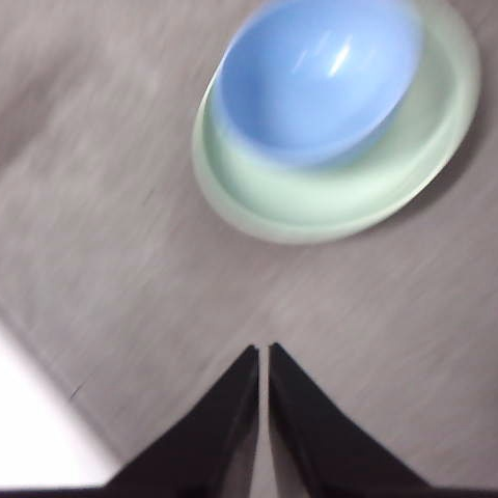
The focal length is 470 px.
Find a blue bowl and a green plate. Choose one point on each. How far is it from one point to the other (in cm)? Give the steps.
Blue bowl: pixel (321, 78), depth ≈ 36.7 cm
Green plate: pixel (336, 191), depth ≈ 33.6 cm
Difference in the image plane ≈ 9.2 cm
Depth difference = 36.7 - 33.6 = 3.1 cm
Straight-line distance = √(difference in the image plane² + depth difference²) = √(9.2² + 3.1²) = 9.7 cm
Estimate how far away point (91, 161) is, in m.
0.43
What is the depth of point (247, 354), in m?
0.12
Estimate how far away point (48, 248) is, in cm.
41.1
